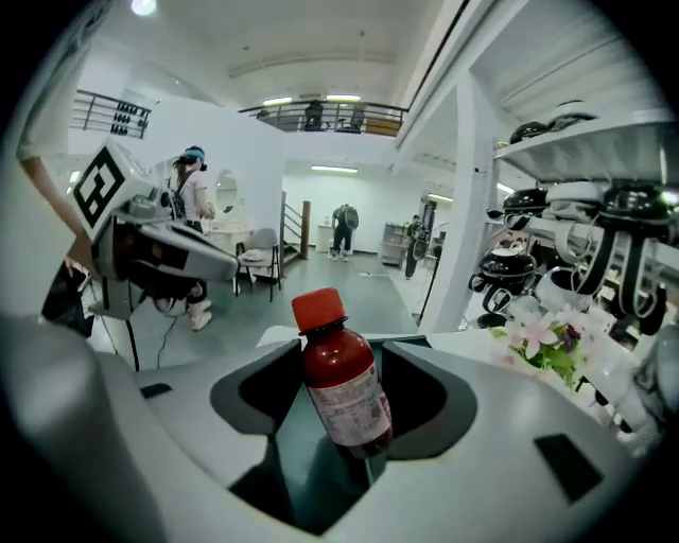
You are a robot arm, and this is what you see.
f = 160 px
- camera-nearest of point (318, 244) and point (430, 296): Point (430, 296)
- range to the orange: Orange not found
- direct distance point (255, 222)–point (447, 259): 2.33 m
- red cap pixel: (318, 309)
